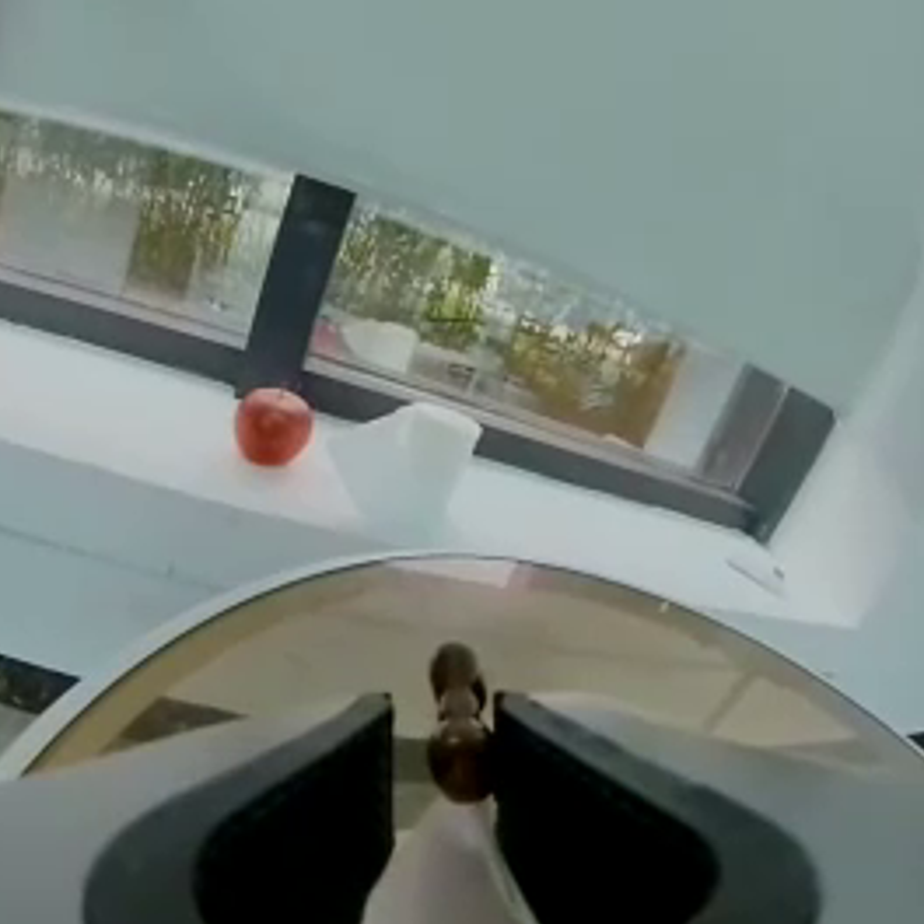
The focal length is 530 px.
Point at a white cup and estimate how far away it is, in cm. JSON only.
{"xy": [414, 456], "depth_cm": 53.6}
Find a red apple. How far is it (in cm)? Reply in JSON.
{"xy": [271, 425], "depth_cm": 50.5}
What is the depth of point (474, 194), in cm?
55.2
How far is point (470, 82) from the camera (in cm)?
50.4
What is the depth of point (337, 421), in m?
0.70
